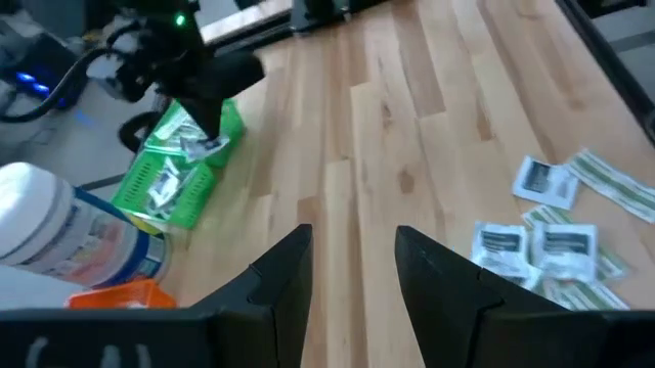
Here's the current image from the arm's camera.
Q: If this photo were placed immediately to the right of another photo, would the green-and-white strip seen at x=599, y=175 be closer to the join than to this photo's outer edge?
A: No.
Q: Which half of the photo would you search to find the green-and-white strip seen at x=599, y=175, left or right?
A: Right.
